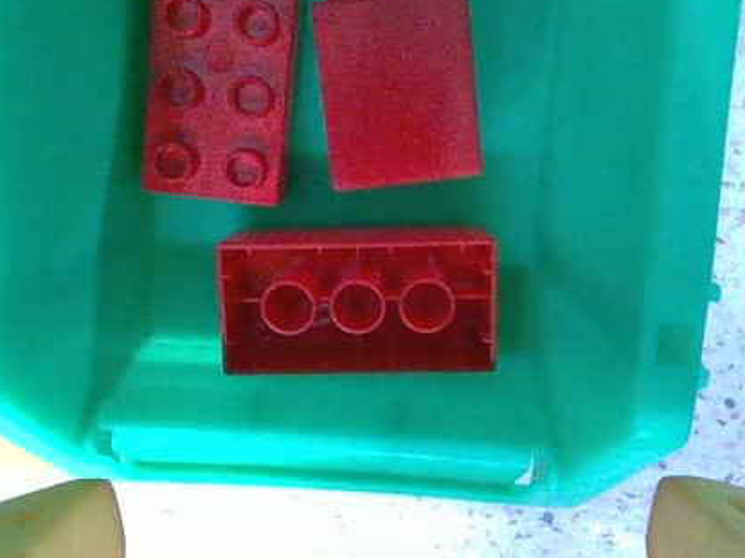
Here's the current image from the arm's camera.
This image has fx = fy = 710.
Prompt: A tool is carried from the upturned red brick at x=357, y=306 straight over to the flat eight-stud red brick at x=229, y=54. Does it head left or right in the picture?
Response: left

Prompt: Suppose a half-photo thumbnail must exclude the flat eight-stud red brick at x=229, y=54. Which half, left or right, should it show?
Response: right

